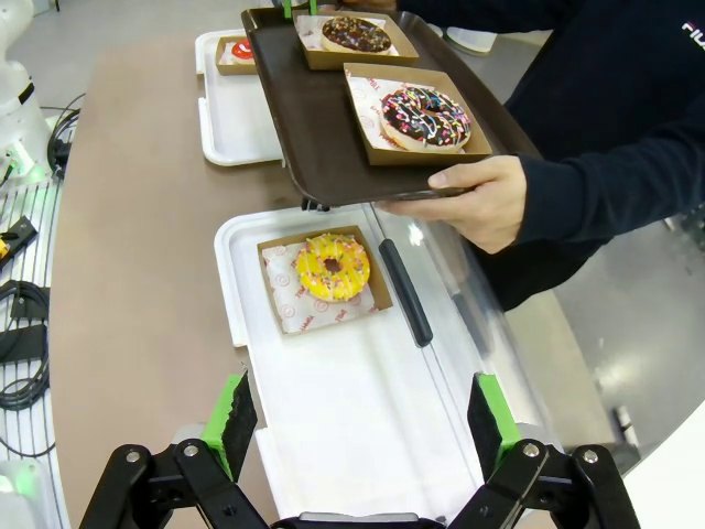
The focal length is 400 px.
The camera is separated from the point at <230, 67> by 0.693 metres.
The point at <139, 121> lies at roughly 0.620 metres from the camera.
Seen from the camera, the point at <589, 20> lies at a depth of 0.395 metres.
